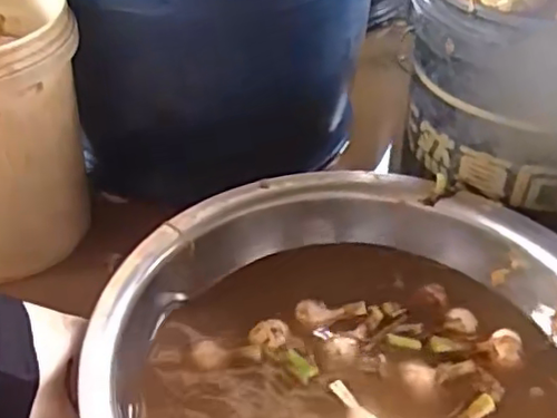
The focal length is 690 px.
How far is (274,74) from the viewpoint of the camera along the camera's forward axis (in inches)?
43.27

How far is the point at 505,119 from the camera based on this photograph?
87.5 cm

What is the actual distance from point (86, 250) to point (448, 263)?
57.3cm

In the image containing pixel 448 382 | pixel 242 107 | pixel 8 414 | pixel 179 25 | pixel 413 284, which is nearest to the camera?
pixel 8 414

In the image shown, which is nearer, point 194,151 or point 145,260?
point 145,260

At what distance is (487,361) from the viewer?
2.688 ft

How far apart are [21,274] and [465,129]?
2.211 feet

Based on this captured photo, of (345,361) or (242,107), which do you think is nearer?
(345,361)

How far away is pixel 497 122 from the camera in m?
0.878

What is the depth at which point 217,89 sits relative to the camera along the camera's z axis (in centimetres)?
109.5

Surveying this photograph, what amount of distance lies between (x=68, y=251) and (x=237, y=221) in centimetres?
35.7

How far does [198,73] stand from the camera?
3.485 feet

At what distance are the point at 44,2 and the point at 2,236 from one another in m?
0.352

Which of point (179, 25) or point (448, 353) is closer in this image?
point (448, 353)

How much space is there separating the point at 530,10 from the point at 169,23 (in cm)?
48.5

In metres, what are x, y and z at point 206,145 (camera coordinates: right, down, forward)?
(-0.124, -0.109, 1.170)

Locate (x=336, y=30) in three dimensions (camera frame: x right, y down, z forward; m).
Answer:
(0.091, -0.282, 1.098)

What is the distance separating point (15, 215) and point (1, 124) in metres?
0.129

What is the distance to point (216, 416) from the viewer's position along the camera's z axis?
29.39 inches

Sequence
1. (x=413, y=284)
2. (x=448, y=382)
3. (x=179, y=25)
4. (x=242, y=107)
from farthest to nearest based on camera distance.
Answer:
(x=242, y=107) → (x=179, y=25) → (x=413, y=284) → (x=448, y=382)

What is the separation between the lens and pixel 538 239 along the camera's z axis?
854 millimetres

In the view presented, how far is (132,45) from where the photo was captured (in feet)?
3.291

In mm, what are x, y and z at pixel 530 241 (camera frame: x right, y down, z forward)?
(296, 37, 850)
